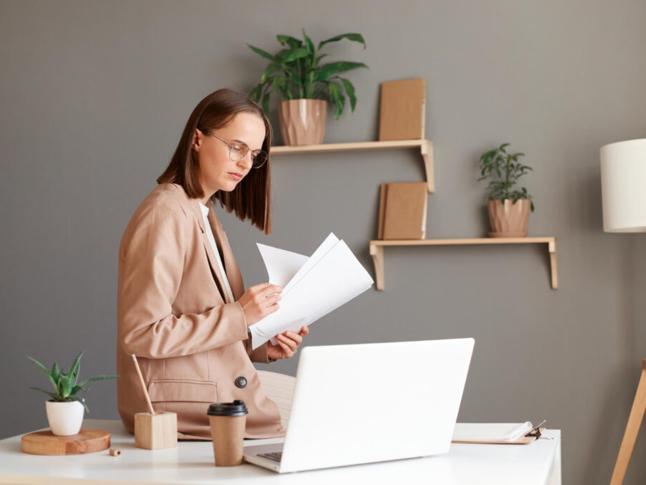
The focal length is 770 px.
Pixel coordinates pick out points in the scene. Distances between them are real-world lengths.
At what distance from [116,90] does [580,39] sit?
7.19 feet

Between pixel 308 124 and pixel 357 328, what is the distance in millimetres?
930

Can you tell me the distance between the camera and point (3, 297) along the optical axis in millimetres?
3965

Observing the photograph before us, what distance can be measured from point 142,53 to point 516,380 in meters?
2.35

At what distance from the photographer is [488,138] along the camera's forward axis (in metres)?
3.29

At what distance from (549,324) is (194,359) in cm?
200

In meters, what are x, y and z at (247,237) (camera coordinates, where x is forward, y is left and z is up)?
(3.63, 0.35, 0.02)

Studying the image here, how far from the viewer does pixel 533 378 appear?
3.24 m

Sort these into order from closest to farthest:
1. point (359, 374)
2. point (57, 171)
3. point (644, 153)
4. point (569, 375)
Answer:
point (359, 374)
point (644, 153)
point (569, 375)
point (57, 171)

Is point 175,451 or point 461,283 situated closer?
point 175,451

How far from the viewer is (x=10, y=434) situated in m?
3.92

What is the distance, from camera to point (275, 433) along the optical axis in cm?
173

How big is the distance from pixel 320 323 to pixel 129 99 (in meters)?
1.45

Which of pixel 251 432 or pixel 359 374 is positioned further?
pixel 251 432

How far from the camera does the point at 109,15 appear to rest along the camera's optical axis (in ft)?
12.7

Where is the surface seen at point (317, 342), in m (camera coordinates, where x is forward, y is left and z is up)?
(3.53, 0.03, -0.46)

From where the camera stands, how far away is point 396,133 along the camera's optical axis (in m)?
3.32

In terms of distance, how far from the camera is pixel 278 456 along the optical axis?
1.30 meters

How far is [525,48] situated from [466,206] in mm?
711

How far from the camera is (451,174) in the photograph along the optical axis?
3.33 m

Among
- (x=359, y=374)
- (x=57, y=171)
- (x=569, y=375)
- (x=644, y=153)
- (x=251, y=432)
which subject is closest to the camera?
(x=359, y=374)

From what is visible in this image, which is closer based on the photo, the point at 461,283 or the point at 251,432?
the point at 251,432

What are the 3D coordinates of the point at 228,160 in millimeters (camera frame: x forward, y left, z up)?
(1810, 221, 191)
